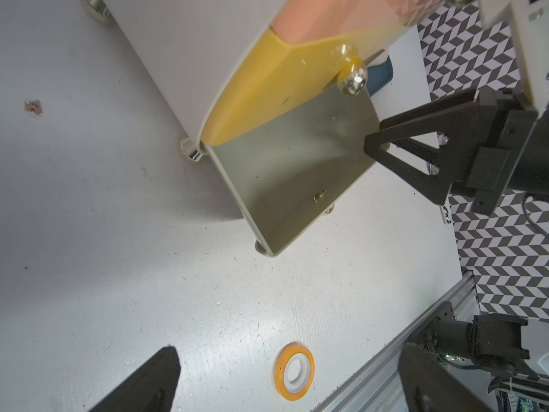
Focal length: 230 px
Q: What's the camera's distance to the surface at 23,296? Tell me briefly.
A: Along the camera's viewing axis, the surface at 23,296 is 153 millimetres out.
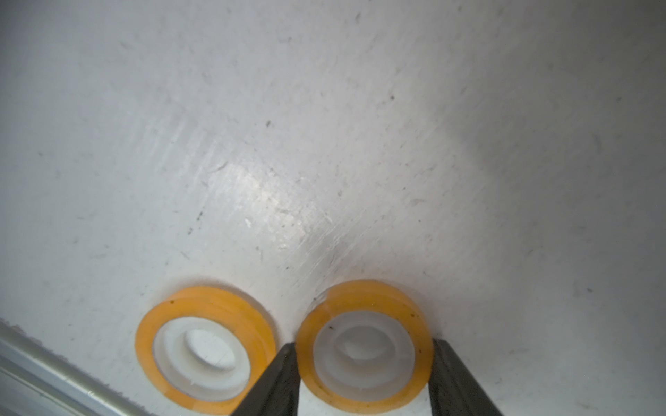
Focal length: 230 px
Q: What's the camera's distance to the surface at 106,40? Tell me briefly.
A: Along the camera's viewing axis, the surface at 106,40 is 70 millimetres out.
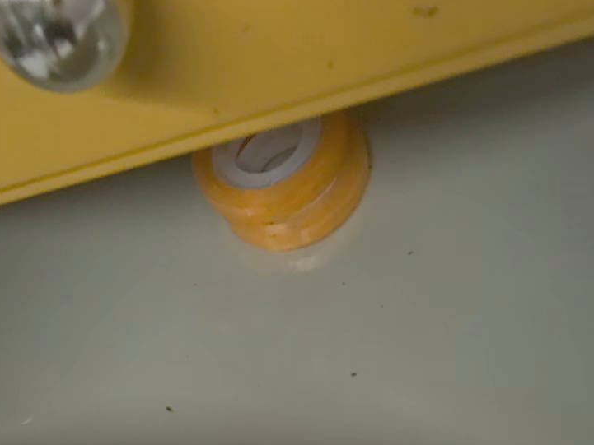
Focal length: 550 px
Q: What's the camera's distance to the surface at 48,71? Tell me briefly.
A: Along the camera's viewing axis, the surface at 48,71 is 78 millimetres out.
